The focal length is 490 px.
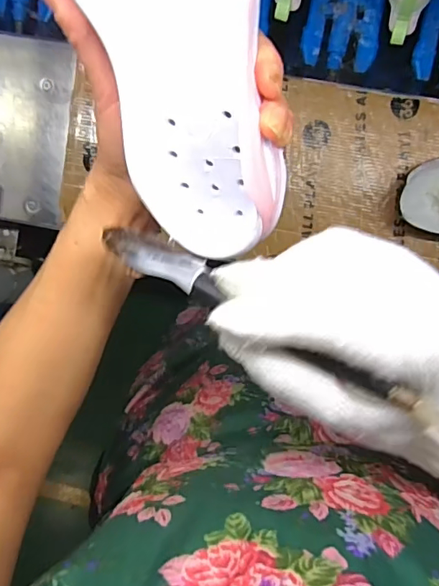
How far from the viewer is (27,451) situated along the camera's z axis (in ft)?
1.077

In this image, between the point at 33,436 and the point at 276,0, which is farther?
the point at 276,0

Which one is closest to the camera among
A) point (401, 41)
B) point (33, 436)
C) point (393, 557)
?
point (393, 557)

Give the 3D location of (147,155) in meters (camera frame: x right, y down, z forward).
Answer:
(-0.037, -0.072, 0.257)

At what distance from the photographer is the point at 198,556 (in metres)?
0.208

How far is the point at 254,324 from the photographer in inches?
8.20

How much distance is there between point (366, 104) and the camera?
1.867ft

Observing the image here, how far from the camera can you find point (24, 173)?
65.6cm

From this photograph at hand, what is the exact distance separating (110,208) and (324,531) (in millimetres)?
205

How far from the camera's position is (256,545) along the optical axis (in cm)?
20.7

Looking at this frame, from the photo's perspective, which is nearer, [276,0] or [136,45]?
[136,45]

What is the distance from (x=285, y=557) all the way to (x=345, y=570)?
24 mm

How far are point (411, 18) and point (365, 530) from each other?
0.552 metres

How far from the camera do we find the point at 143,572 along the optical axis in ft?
0.672

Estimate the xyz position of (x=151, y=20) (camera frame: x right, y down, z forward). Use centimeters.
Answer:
(-3.0, -12.1, 21.3)

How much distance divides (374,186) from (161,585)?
1.655 ft

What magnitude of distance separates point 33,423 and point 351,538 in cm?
20.7

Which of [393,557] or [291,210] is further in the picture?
[291,210]

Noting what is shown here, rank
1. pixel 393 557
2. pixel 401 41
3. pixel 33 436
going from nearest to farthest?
pixel 393 557 < pixel 33 436 < pixel 401 41

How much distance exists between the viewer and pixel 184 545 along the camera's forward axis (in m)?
0.215

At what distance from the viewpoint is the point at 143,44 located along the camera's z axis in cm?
22.1

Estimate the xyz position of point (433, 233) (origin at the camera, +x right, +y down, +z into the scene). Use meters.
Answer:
(0.252, -0.070, 0.565)

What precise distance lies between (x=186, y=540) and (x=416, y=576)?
97 millimetres
